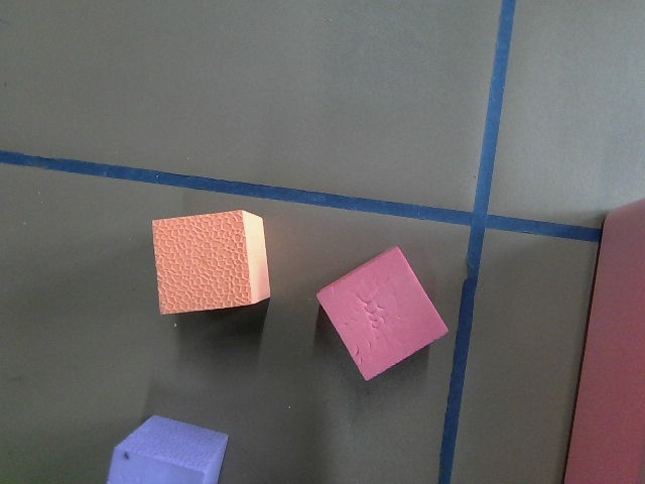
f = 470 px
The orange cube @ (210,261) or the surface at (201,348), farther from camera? the surface at (201,348)
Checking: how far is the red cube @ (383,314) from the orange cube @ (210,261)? ~11.3 cm
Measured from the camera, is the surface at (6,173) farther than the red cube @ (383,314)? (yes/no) yes
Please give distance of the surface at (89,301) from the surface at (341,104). ~24.5 cm
